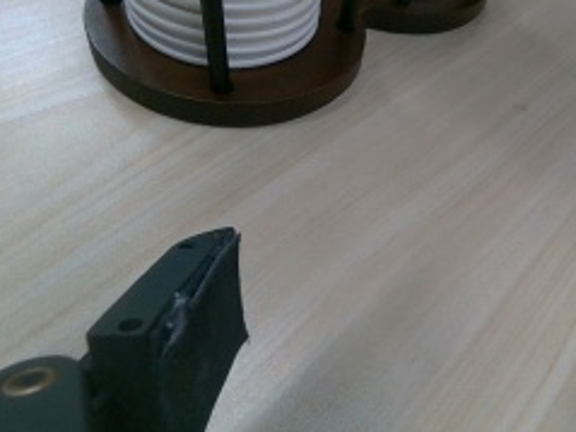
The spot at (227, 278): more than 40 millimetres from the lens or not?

yes

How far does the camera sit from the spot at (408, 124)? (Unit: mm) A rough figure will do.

It's about 201 millimetres away.

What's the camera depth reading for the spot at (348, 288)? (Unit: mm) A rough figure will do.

It's roughly 154 millimetres from the lens.

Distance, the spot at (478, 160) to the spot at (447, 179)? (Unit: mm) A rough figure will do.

They're about 19 millimetres apart.

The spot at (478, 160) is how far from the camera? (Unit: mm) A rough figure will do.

It's 192 millimetres away.

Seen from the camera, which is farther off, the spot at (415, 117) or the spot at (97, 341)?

The spot at (415, 117) is further.

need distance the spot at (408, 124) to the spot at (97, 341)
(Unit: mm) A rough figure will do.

That's roughly 161 millimetres.

